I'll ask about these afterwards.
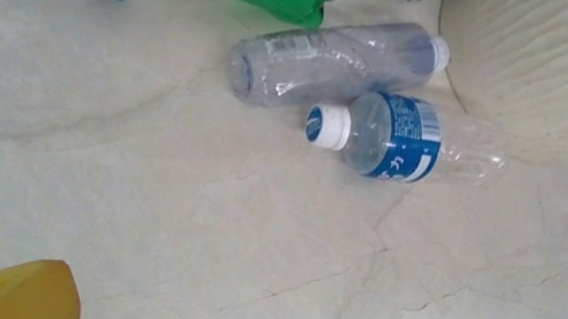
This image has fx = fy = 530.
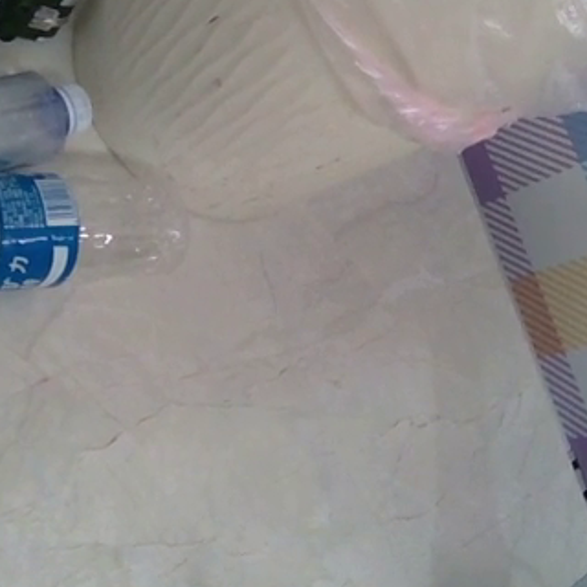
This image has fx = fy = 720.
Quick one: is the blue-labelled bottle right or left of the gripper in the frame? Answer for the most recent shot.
Left
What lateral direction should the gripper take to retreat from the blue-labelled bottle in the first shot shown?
Left
